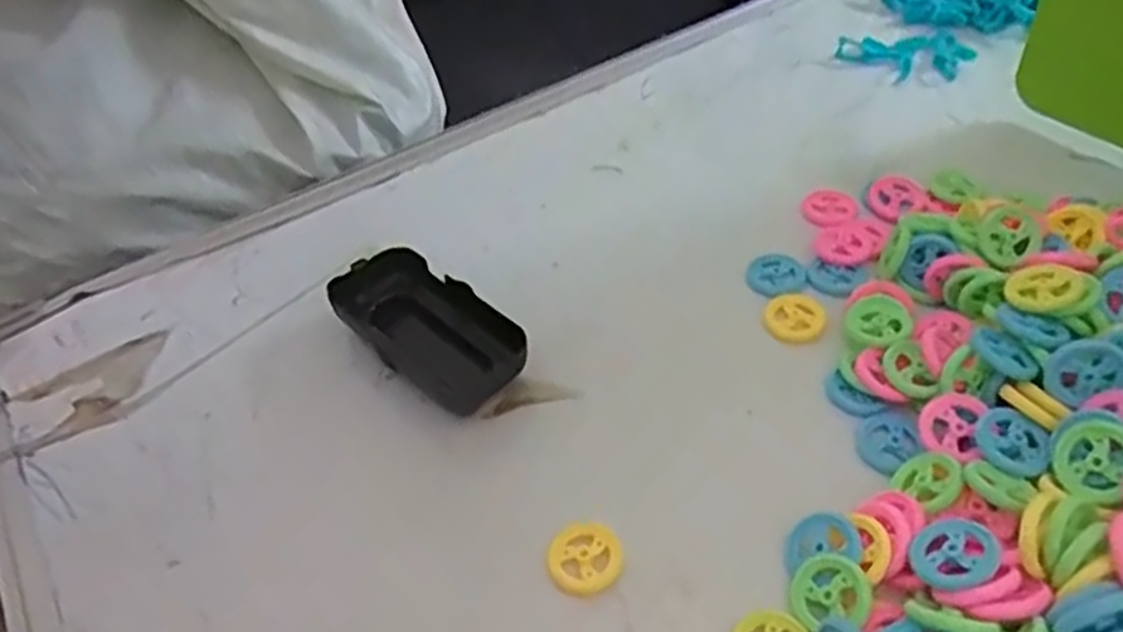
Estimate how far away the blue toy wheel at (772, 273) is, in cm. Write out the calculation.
Opposite edges: (745, 275), (806, 275)
True size ≈ 3.2 cm
Size in the image = 806 − 745 = 61 px
Focal length ≈ 850 px
Distance = focal length × true size ÷ size in the image = 850 × 3.2 ÷ 61 = 44.6 cm
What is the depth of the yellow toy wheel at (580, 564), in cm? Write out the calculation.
Opposite edges: (546, 559), (623, 559)
True size ≈ 3.1 cm
Size in the image = 623 − 546 = 77 px
Distance = focal length × true size ÷ size in the image = 850 × 3.1 ÷ 77 = 34.2 cm
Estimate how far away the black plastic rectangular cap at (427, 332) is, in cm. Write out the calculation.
Opposite edges: (351, 265), (505, 386)
True size ≈ 9.8 cm
Size in the image = √((505 − 351)² + (386 − 265)²) = 196 px
Distance = focal length × true size ÷ size in the image = 850 × 9.8 ÷ 196 = 42.5 cm
